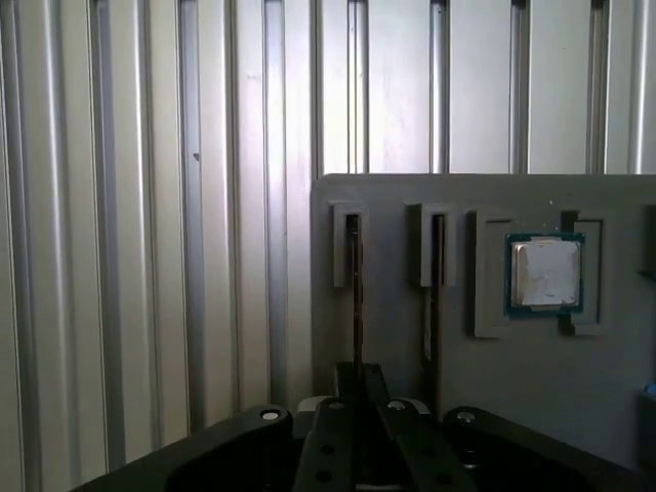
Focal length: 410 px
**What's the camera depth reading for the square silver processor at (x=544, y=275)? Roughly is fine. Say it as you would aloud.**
eighteen centimetres

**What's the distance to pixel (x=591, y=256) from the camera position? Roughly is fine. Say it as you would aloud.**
eighteen centimetres

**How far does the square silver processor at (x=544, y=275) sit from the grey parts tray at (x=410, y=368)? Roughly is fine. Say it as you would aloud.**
seven centimetres

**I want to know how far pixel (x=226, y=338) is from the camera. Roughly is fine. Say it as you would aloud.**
nineteen centimetres

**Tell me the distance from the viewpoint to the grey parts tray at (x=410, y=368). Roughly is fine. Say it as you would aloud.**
nineteen centimetres

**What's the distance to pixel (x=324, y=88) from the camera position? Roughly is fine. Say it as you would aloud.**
nineteen centimetres

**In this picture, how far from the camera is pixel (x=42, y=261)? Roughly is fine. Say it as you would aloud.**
nineteen centimetres

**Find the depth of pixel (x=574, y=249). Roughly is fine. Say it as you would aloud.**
eighteen centimetres

